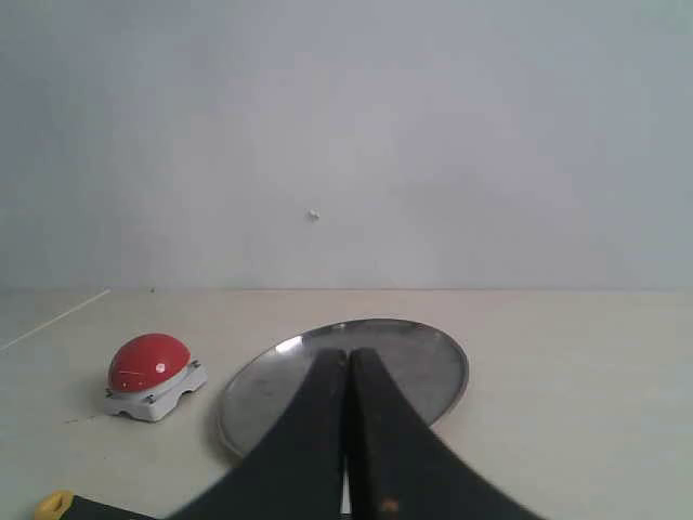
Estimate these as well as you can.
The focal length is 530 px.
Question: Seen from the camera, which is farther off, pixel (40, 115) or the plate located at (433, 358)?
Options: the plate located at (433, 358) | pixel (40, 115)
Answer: pixel (40, 115)

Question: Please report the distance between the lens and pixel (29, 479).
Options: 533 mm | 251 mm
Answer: 533 mm

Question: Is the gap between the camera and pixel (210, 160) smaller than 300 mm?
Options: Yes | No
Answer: No

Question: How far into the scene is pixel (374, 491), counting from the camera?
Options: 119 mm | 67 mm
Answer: 67 mm

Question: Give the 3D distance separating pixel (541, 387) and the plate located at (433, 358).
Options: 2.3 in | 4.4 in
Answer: 4.4 in

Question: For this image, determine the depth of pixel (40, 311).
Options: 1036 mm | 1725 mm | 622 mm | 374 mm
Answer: 1036 mm

